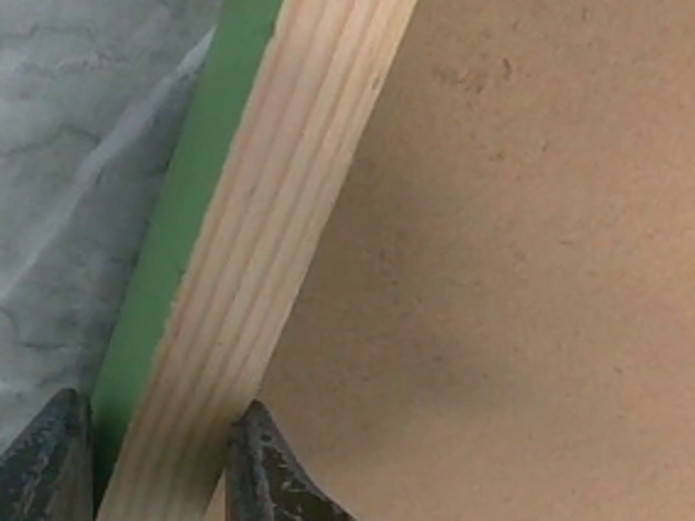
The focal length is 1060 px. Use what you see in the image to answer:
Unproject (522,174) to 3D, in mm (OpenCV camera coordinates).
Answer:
(24, -12, 154)

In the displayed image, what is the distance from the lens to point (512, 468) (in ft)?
0.59

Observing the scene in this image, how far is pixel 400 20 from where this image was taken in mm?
123

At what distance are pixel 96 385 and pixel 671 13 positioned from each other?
0.10m

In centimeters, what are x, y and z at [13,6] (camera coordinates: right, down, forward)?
(-4.0, -3.1, 12.4)

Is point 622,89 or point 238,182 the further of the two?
point 622,89

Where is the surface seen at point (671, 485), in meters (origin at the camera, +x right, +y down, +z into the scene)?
(0.056, 0.040, 0.193)

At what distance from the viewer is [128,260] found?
14.5 cm

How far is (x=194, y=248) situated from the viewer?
0.418 ft

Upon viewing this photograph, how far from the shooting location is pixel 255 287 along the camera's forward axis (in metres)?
0.13

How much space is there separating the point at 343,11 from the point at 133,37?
2.8cm

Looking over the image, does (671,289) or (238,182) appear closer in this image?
(238,182)

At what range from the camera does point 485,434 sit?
6.87 inches

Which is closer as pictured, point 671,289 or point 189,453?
point 189,453

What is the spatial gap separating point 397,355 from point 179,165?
47 millimetres

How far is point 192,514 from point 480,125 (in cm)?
6.7

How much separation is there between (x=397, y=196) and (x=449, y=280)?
0.02m

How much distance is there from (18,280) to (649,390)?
104 millimetres

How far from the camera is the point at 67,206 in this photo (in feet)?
0.45

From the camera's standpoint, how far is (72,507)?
97 mm

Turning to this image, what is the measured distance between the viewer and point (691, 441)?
189 mm
